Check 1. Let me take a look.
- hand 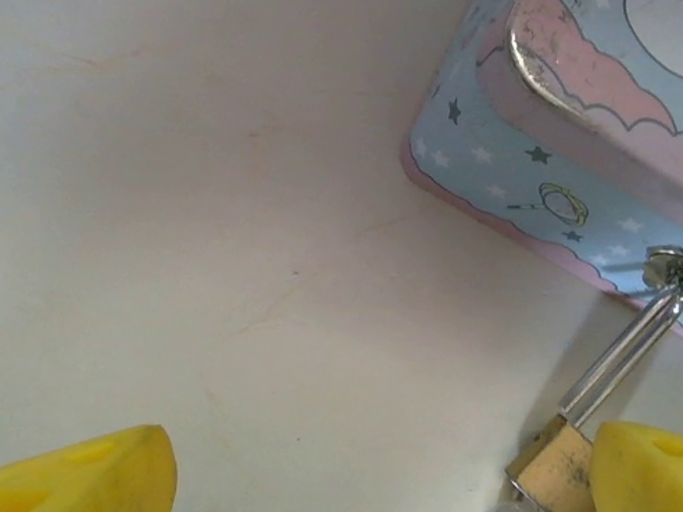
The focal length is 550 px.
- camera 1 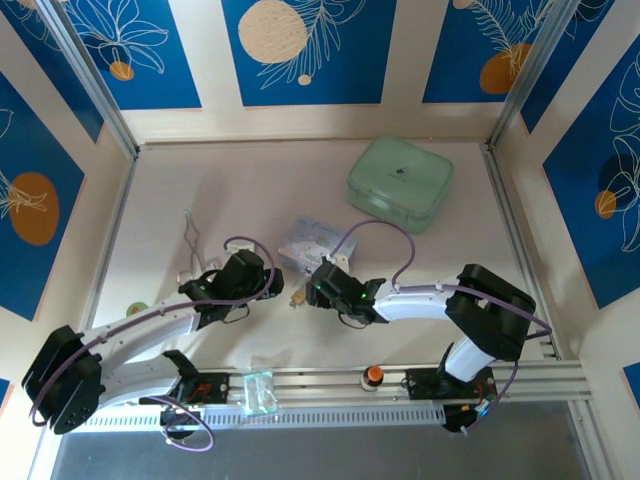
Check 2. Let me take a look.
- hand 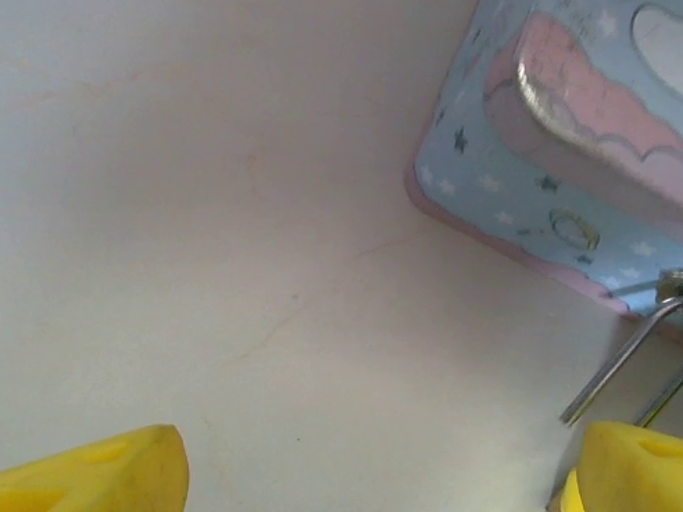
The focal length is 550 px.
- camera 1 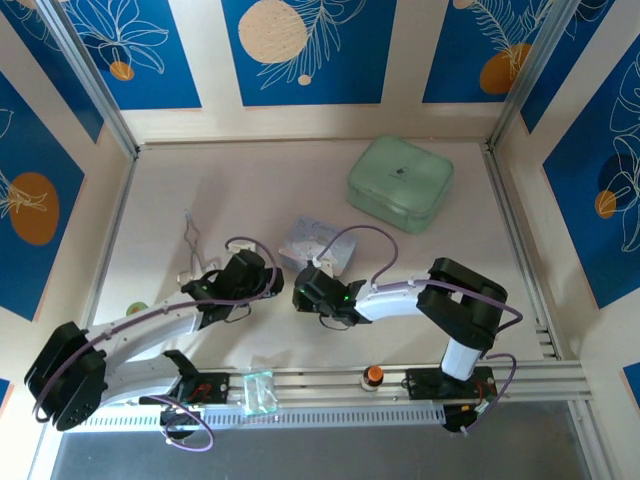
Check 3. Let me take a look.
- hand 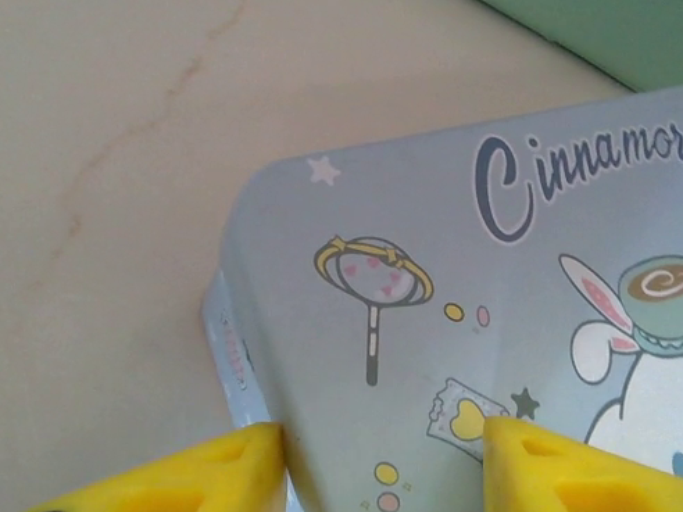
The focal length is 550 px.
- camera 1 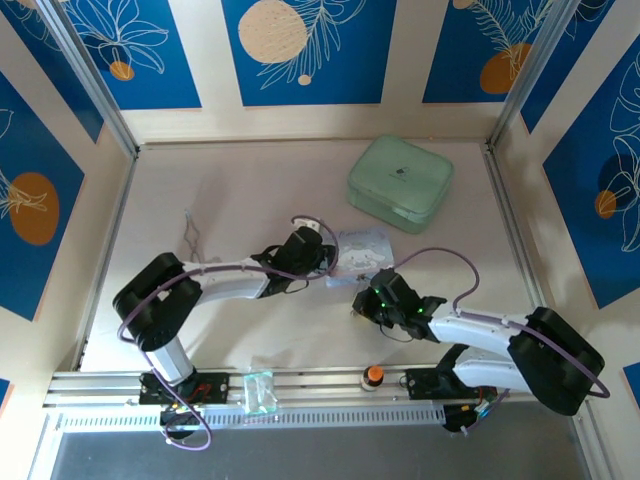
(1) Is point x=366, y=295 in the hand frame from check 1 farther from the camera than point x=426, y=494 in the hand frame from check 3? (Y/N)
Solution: Y
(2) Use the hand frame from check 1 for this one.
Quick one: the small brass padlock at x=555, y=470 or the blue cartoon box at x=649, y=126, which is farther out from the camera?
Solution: the small brass padlock
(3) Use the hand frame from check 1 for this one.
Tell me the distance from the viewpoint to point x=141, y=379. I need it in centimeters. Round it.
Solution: ~16 centimetres
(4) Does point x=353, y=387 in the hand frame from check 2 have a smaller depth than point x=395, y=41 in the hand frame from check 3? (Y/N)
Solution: Y
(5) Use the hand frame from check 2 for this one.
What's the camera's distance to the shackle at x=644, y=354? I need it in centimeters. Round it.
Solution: ~19 centimetres
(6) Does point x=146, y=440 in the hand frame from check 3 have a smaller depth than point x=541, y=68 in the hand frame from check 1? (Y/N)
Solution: N
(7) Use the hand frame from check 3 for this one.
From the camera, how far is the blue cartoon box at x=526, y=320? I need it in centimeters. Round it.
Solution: ~11 centimetres
